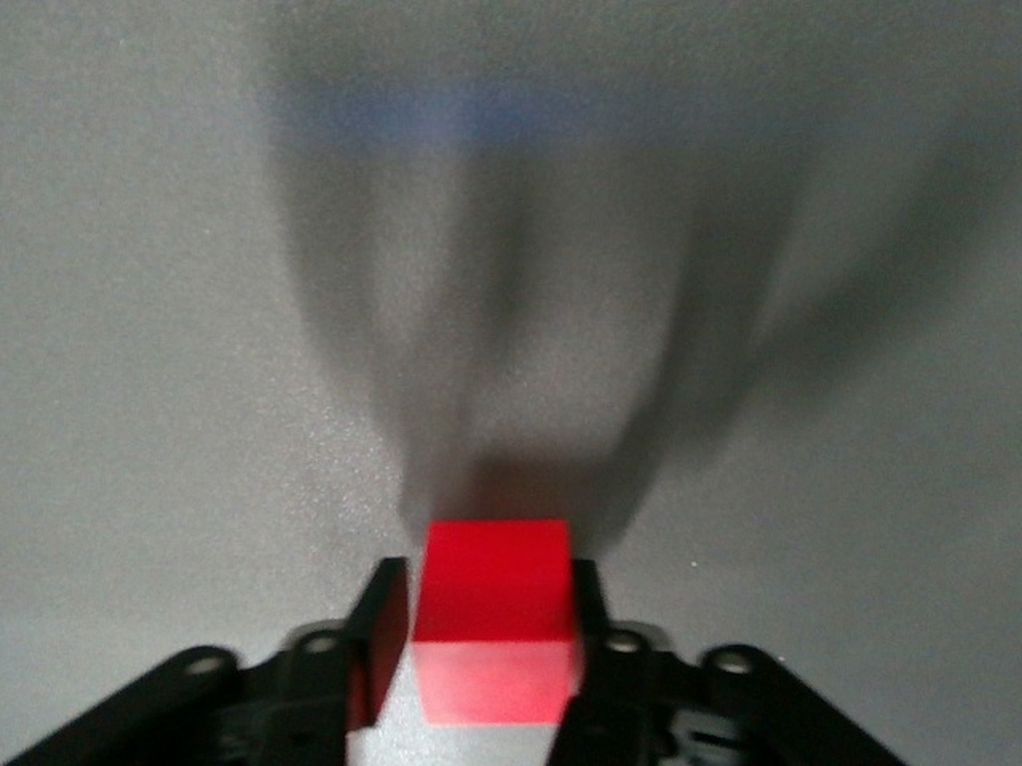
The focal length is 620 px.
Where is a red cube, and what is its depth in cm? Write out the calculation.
Location: (495, 637)
Opposite edges: (496, 521), (496, 723)
Apparent span = 723 - 521 = 202 px
True span ≈ 4.7 cm
Depth = focal length × true span / apparent span = 620 × 4.7 / 202 = 14.4 cm
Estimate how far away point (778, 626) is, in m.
0.176
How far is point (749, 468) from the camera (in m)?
0.145
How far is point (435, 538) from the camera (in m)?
0.155
